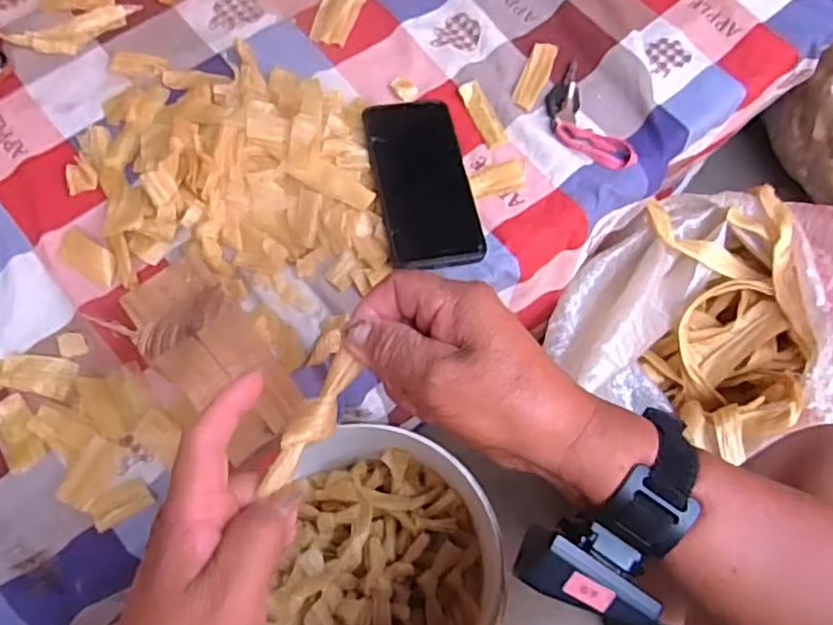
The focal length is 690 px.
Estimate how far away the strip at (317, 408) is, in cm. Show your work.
Edges: (340, 328), (272, 495)
True size parallel to the image plane ≈ 9.0 cm
Size in the image = √((340 - 272)² + (495 - 328)²) = 180 px
Distance from the camera = focal length × true size / size in the image = 690 × 9.0 / 180 = 34.5 cm
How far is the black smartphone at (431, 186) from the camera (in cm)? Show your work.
Edges: (405, 102), (440, 270)
True size parallel to the image plane ≈ 14.5 cm
Size in the image = √((440 - 405)² + (270 - 102)²) = 172 px
Distance from the camera = focal length × true size / size in the image = 690 × 14.5 / 172 = 58.2 cm
